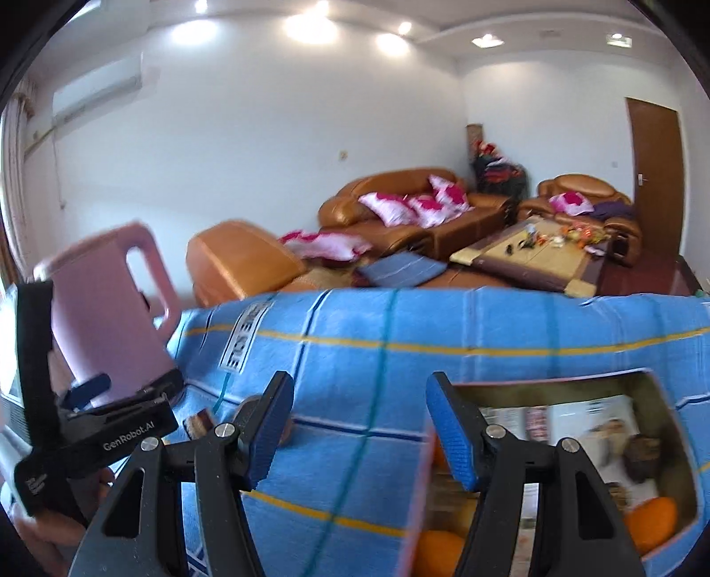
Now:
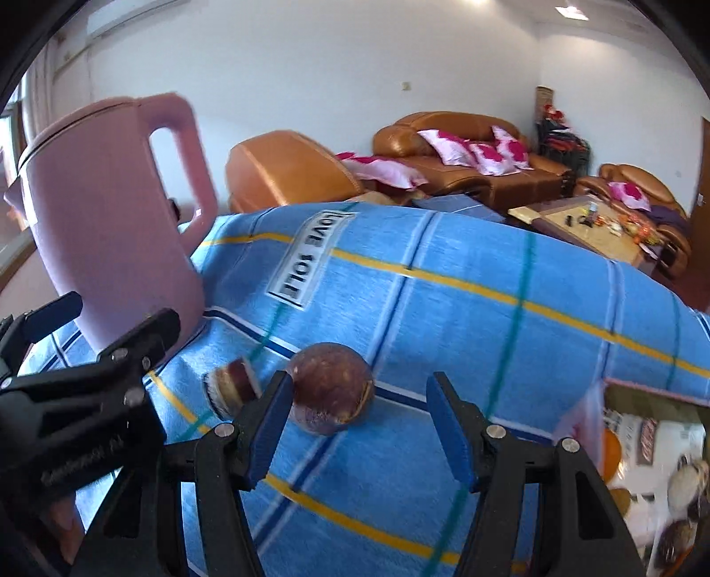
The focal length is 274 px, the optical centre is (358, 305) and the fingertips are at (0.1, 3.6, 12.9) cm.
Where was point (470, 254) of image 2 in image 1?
[346, 319]
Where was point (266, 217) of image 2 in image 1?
[215, 312]
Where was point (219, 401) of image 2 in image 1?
[194, 433]
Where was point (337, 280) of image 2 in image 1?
[261, 351]
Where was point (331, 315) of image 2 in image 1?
[258, 375]
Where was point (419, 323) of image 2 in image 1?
[315, 372]
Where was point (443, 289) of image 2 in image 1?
[328, 347]
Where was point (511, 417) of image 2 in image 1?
[388, 425]
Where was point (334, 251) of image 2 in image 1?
[258, 332]
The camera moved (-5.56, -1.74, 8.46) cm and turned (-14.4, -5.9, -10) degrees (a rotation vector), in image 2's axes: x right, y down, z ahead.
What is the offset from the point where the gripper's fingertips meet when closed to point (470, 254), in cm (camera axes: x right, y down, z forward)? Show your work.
Same point in image 1: (346, 319)
Lens distortion: too large to triangulate
Depth by eye ≈ 16.8 cm
Right of the camera ≈ 7.4 cm
Down from the camera ≈ -3.4 cm
Offset = (right, down, depth) - fingertips = (7.4, -3.4, 16.8) - (0.1, 3.6, 12.9) = (7.3, -7.0, 3.9) cm
Would the fingertips close on that exact spot? no
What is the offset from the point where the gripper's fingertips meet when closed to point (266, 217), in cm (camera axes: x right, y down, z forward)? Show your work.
Same point in image 1: (215, 312)
Lens distortion: too large to triangulate
Depth by eye ≈ 23.5 cm
Right of the camera ≈ -8.5 cm
Down from the camera ≈ -8.3 cm
Offset = (right, down, depth) - fingertips = (-8.5, -8.3, 23.5) - (0.1, 3.6, 12.9) = (-8.6, -11.9, 10.6) cm
Would the fingertips close on that exact spot? no
